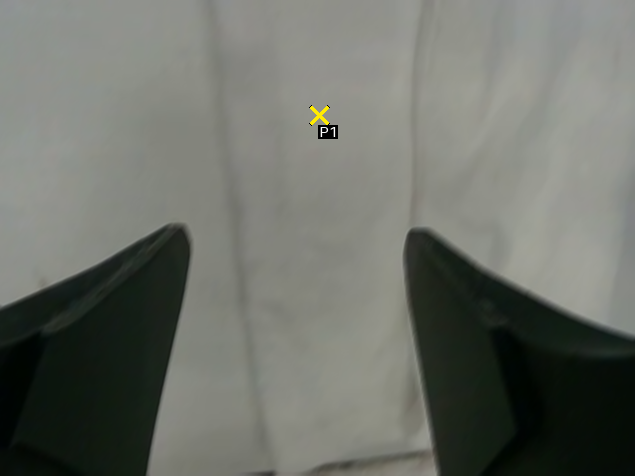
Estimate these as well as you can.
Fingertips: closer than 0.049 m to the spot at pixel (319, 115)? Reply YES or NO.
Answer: NO
